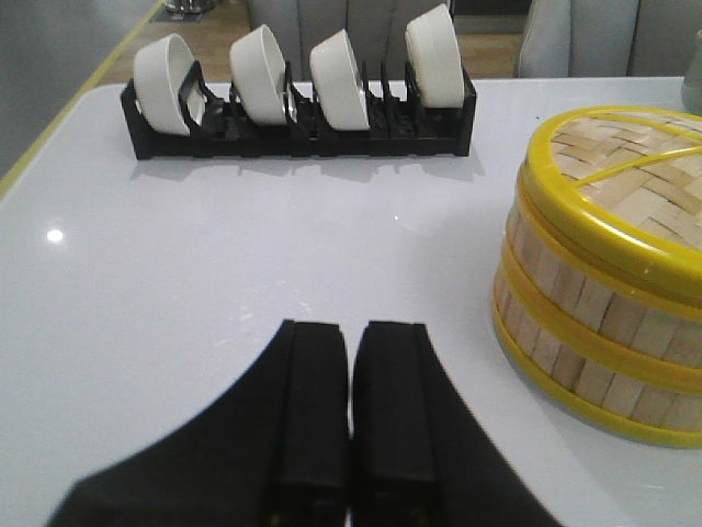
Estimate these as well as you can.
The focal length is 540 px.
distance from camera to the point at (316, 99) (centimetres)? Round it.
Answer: 66 centimetres
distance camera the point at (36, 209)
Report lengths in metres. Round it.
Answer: 0.57 metres
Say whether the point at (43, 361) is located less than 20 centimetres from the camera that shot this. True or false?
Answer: False
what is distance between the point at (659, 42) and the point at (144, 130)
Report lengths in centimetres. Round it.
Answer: 89 centimetres
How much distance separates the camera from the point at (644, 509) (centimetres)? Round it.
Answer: 33 centimetres
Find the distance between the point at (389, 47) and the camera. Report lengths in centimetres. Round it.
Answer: 138 centimetres
